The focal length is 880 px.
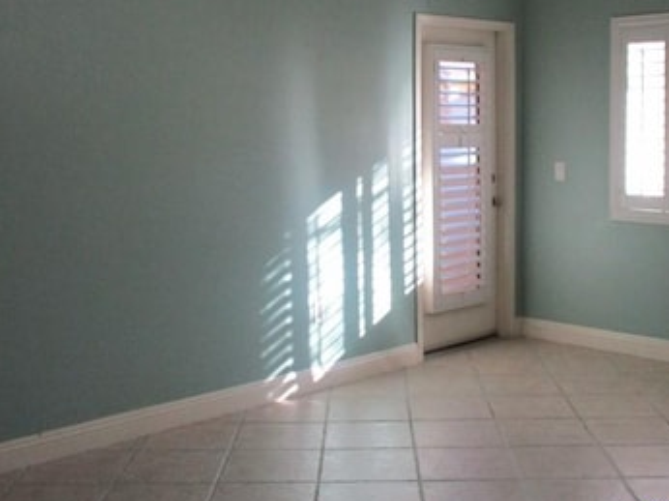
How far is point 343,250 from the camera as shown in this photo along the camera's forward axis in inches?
192

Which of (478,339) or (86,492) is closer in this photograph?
(86,492)

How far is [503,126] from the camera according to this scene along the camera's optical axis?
5777 millimetres

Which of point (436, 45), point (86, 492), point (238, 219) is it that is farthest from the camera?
point (436, 45)

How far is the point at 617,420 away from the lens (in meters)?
4.30

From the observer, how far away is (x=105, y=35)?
3894mm

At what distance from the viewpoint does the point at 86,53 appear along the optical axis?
3.85 meters

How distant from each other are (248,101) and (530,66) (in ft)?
7.33

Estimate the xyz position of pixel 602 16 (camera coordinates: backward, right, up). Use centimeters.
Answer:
(-533, 167, 146)

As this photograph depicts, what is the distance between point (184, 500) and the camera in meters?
3.54

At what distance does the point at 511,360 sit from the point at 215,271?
2031 mm

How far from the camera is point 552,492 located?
11.5 ft

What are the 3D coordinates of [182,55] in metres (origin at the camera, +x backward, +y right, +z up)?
(-4.15, -0.71, 0.92)

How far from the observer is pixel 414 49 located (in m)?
5.09

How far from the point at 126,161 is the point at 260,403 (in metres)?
1.44

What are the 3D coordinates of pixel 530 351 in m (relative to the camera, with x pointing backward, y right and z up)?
(-5.61, 1.25, -0.64)

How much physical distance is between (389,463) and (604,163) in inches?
103

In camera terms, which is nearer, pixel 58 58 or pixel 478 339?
pixel 58 58

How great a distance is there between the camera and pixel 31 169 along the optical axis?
3.75 metres

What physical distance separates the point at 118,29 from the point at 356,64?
4.60 feet

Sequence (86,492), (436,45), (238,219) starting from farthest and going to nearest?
(436,45)
(238,219)
(86,492)

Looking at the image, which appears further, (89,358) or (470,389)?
(470,389)

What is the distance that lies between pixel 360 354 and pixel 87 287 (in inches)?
67.4
